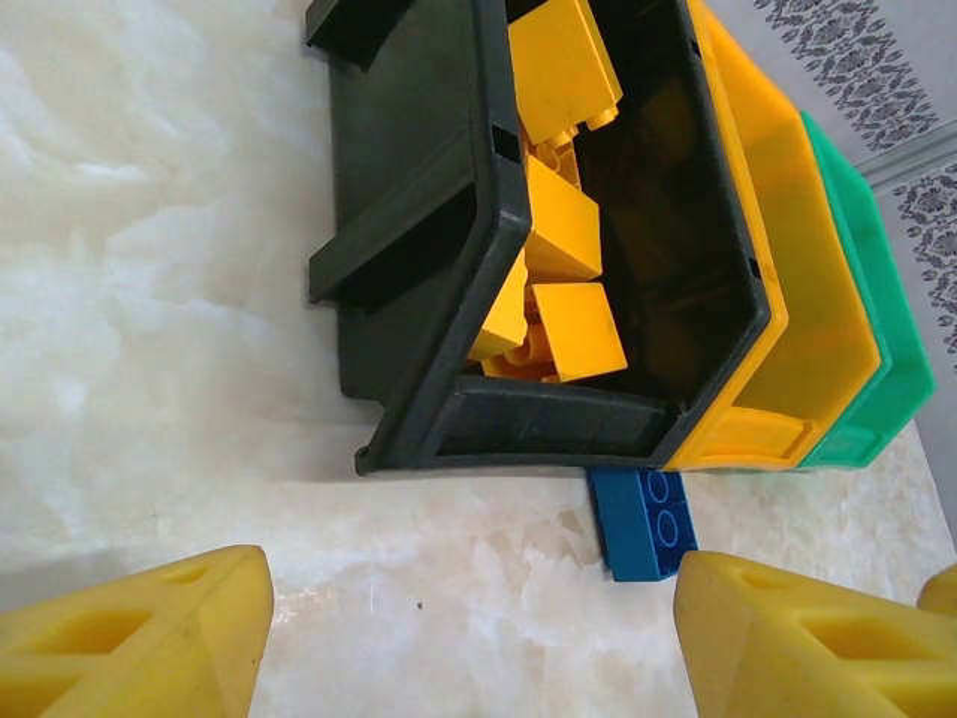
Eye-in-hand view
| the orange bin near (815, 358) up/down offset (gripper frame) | Down 5 cm. |
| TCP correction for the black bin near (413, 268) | Left 1 cm, up 3 cm. |
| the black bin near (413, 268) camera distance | 14 cm. |
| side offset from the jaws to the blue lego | Right 6 cm. |
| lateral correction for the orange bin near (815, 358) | Right. |
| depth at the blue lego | 21 cm. |
